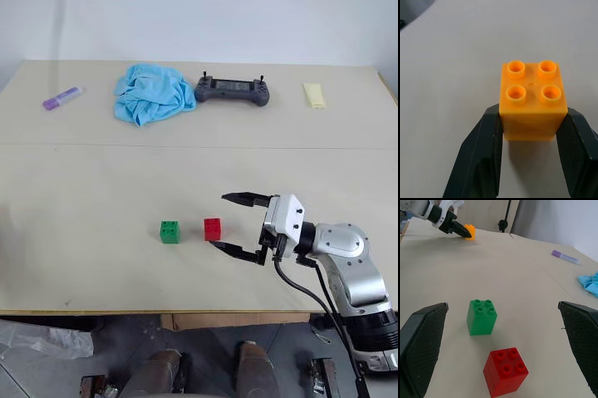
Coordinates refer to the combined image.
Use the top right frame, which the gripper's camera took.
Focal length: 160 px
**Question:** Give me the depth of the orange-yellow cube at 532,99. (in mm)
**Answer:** 79 mm

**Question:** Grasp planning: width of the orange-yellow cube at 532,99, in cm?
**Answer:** 3.1 cm

